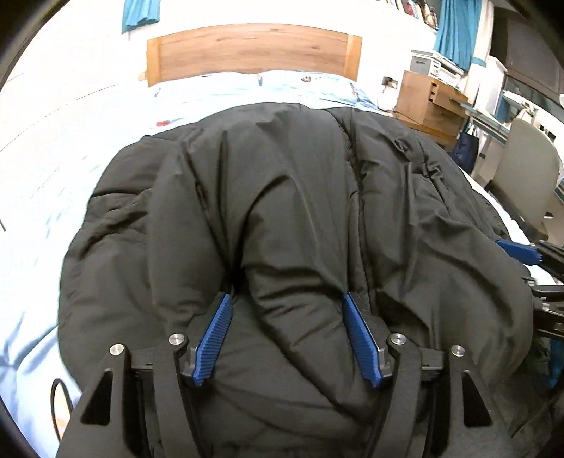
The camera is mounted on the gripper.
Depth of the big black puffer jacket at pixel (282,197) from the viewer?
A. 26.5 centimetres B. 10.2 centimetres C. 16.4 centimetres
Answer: B.
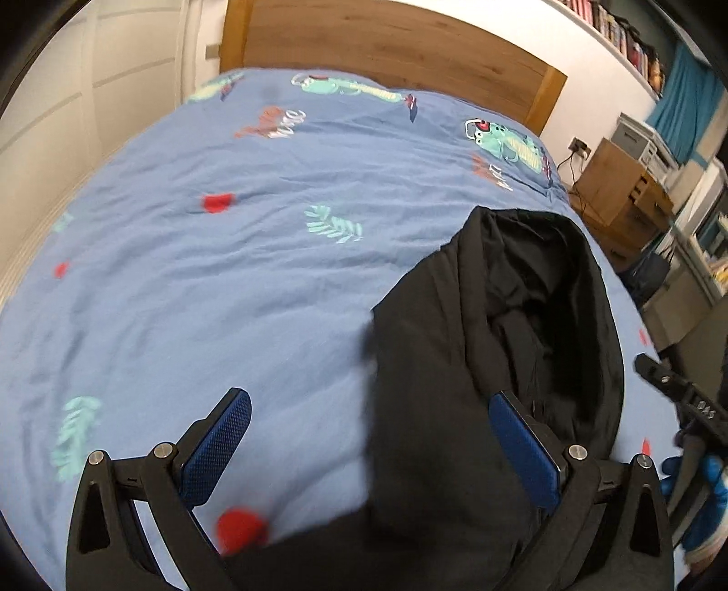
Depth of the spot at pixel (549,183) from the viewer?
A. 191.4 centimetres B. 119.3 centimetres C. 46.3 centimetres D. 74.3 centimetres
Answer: D.
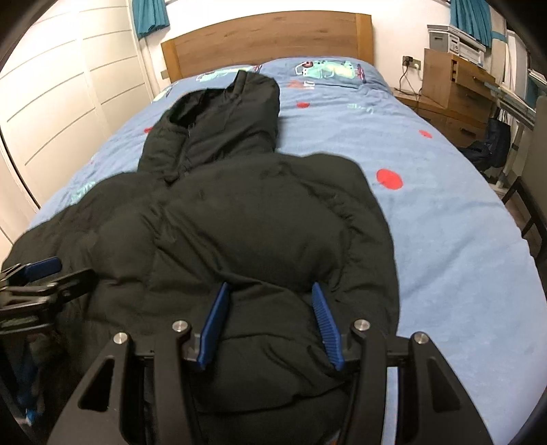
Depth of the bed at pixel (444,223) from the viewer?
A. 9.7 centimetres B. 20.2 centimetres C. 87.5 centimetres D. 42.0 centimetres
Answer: B.
